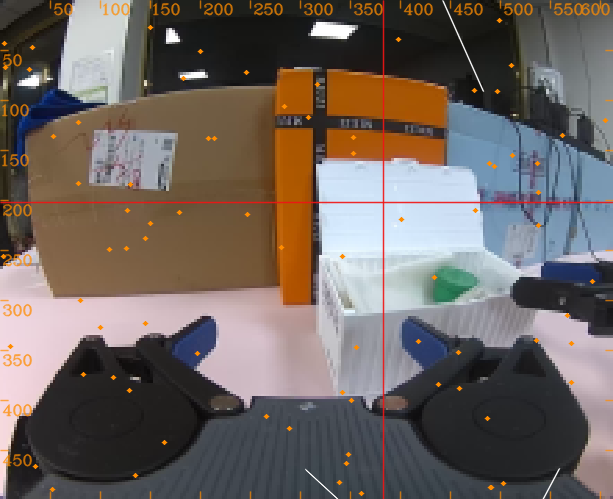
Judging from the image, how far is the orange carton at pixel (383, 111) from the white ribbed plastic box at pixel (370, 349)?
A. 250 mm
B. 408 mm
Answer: A
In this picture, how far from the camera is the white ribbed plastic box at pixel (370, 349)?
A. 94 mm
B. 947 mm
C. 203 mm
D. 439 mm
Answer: C
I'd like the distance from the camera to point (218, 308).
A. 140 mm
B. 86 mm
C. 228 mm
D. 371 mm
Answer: D
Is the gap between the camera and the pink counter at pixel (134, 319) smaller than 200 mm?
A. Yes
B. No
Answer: B
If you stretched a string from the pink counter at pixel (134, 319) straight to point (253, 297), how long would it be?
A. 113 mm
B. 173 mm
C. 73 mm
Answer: B
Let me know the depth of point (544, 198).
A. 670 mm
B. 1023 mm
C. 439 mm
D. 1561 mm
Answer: C
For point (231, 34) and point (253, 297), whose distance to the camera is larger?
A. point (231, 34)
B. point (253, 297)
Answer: A
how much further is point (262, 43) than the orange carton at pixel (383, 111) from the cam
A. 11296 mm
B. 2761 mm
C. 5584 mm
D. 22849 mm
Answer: B
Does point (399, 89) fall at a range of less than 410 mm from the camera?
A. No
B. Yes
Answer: B
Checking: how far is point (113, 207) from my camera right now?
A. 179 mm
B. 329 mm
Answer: B
